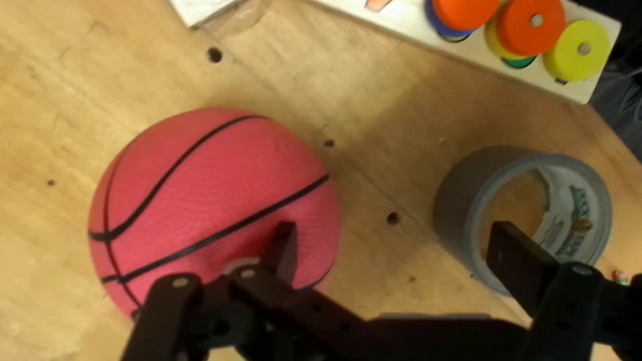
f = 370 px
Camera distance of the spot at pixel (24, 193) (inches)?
9.3in from the camera.
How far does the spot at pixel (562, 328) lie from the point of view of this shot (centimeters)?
The spot at pixel (562, 328) sits about 8.4cm away.
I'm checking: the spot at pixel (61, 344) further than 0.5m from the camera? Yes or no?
No.
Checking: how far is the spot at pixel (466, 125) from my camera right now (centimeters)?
That's 25.0cm.
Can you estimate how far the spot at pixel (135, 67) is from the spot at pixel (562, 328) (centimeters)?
Roughly 24.5cm in a straight line.
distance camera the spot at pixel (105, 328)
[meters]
That's 0.257m.
